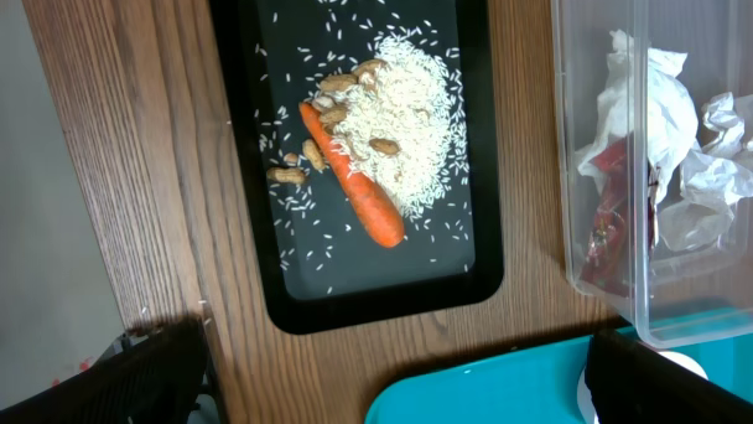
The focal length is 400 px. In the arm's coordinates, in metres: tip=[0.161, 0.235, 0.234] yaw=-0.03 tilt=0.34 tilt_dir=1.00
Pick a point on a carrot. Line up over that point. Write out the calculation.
Carrot: pixel (378, 215)
Going straight down, the gripper lands at: (343, 196)
Error right in the image: about 0.025 m
Error up in the image: about -0.012 m
Image right, in the arm's axes = (cos(yaw), sin(yaw)) = (cos(-0.03), sin(-0.03)) = (1.000, -0.030)
Image up, in the arm's axes = (-sin(yaw), cos(yaw)) = (0.030, 1.000)
Move = error right * image right + error up * image up = 0.025 * (1.000, -0.030) + (-0.012) * (0.030, 1.000) = (0.025, -0.013) m
New position = tip + move = (0.161, 0.235) + (0.025, -0.013) = (0.186, 0.222) m
Distance to move = sqrt(0.025^2 + (-0.013)^2) = 0.028 m
Lined up to begin with (within 0.02 m)? 0.028 >= 0.02, so no
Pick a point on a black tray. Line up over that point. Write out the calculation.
Black tray: pixel (441, 270)
Going straight down, the gripper lands at: (343, 196)
Error right in the image: about 0.085 m
Error up in the image: about -0.067 m
Image right, in the arm's axes = (cos(yaw), sin(yaw)) = (cos(-0.03), sin(-0.03)) = (1.000, -0.030)
Image up, in the arm's axes = (-sin(yaw), cos(yaw)) = (0.030, 1.000)
Move = error right * image right + error up * image up = 0.085 * (1.000, -0.030) + (-0.067) * (0.030, 1.000) = (0.083, -0.070) m
New position = tip + move = (0.161, 0.235) + (0.083, -0.070) = (0.244, 0.165) m
Distance to move = sqrt(0.083^2 + (-0.070)^2) = 0.109 m
Lined up to begin with (within 0.02 m)? 0.109 >= 0.02, so no
